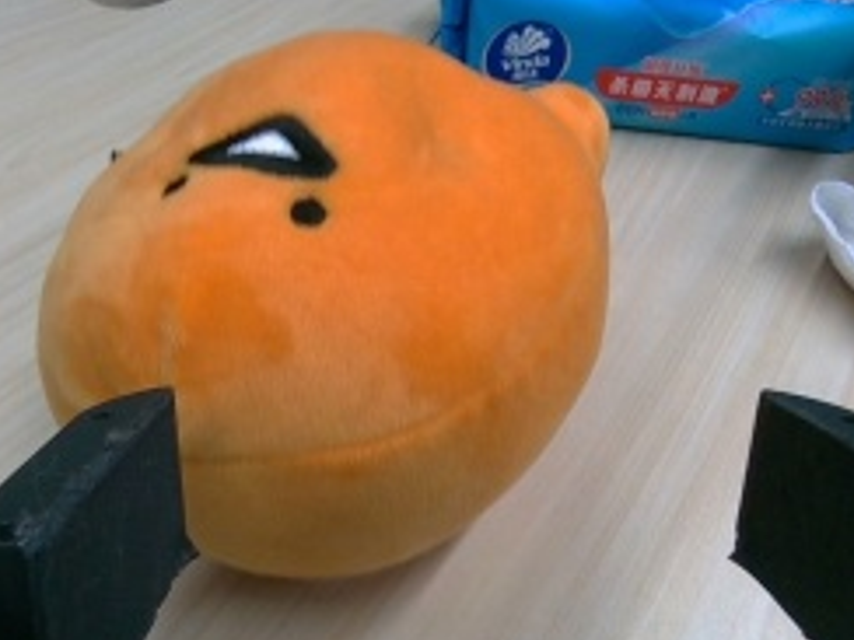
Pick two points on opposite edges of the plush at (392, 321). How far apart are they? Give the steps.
Real size ≈ 10.4 cm
Opposite edges: (166, 115), (539, 454)
Size in the image = √((539 - 166)² + (454 - 115)²) = 504 px
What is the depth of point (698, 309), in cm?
26.9
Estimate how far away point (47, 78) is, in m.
0.359
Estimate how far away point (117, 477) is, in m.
0.078
